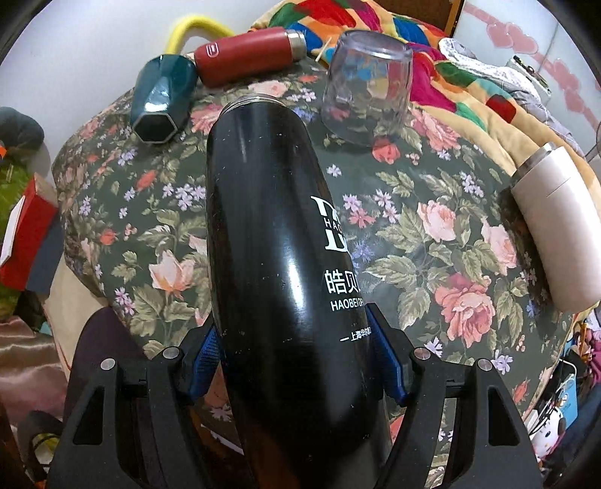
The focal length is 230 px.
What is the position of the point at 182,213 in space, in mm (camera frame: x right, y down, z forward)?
(-81, -26, 156)

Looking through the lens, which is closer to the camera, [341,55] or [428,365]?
[428,365]

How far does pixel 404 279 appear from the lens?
0.431 feet

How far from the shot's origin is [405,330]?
12.1 cm

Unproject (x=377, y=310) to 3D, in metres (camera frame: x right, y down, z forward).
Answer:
(0.039, 0.028, 0.100)

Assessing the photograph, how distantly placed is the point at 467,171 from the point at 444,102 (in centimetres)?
32.3

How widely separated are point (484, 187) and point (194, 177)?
25.1 centimetres

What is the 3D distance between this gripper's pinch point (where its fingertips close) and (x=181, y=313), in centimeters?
7.2

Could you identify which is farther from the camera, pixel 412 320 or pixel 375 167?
pixel 375 167

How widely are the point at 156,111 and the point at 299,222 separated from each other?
0.563ft

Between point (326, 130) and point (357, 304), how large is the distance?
0.153 meters

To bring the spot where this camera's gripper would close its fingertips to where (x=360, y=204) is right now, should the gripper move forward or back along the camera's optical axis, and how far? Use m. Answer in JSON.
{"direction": "forward", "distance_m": 0.020}

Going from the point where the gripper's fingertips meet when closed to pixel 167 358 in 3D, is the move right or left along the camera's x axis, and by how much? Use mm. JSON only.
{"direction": "left", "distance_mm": 47}

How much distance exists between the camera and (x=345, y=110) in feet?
0.482

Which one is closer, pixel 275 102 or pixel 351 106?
pixel 275 102

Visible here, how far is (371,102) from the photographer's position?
131mm

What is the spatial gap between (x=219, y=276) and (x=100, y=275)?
147 mm

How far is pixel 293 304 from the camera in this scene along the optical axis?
0.229 ft

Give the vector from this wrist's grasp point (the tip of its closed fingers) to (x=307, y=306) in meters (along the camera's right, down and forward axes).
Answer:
(0.003, -0.019, -0.059)

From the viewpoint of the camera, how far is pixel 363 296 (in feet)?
0.426

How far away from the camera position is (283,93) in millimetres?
201

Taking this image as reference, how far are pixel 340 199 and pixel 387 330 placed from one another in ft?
0.308

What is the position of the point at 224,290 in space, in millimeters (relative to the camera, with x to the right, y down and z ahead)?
(-25, 15, 80)

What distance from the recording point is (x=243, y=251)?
0.078 m

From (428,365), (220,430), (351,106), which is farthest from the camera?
(351,106)

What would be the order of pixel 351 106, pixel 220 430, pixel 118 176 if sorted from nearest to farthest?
pixel 220 430
pixel 351 106
pixel 118 176

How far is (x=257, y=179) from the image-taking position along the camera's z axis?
86mm
